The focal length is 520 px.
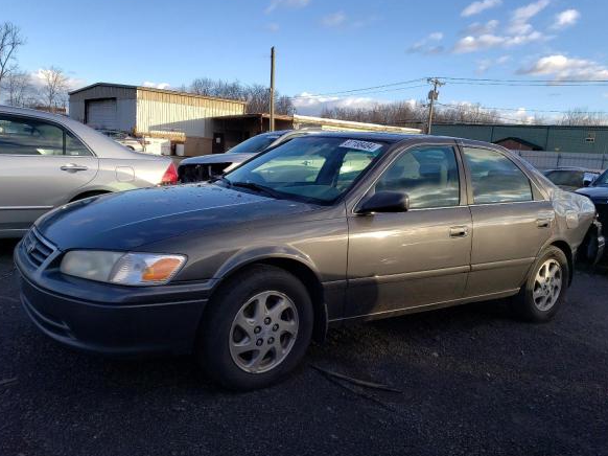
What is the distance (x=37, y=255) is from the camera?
2.98m

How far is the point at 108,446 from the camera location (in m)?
2.37

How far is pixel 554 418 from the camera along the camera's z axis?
2.94m

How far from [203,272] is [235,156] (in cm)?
632

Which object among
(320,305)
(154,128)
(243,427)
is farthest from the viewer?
(154,128)

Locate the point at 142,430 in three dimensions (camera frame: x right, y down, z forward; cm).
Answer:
(-78, 98, 252)

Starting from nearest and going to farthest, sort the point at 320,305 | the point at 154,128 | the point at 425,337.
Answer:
the point at 320,305 < the point at 425,337 < the point at 154,128

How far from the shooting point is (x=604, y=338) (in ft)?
14.3

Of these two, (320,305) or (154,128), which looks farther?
(154,128)

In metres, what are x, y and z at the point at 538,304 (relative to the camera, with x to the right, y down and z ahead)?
(2.06, 0.67, 4.54)

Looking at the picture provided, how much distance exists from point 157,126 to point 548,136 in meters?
41.0

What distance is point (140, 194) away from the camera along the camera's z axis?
11.9ft

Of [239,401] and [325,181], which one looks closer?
[239,401]

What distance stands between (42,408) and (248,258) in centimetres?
129

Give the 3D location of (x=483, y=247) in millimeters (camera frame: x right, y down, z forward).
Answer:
(1367, 147, 3934)

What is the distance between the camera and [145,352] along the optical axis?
105 inches

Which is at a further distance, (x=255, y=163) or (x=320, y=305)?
(x=255, y=163)

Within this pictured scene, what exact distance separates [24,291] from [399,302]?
2.35m

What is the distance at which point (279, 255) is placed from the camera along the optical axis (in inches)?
115

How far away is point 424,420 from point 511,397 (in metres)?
0.70

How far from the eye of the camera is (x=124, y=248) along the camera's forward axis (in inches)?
104

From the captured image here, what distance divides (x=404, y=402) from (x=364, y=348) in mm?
732

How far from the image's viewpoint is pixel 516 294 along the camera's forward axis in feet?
14.5
